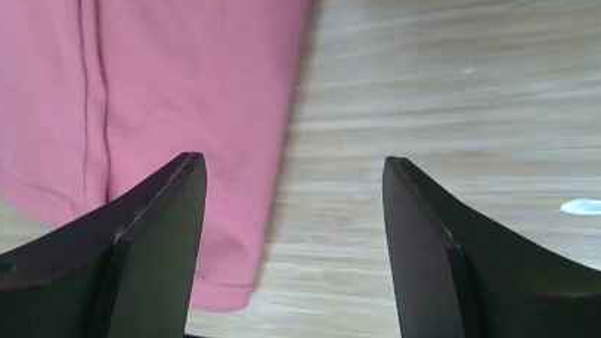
**Would the NumPy slice img[:, :img.shape[1] // 2] include the small white scrap at pixel (586,207)?**
no

**If you stood in front of the camera facing into its lens, which hand would be on the side of the small white scrap at pixel (586,207): left or right?**
left

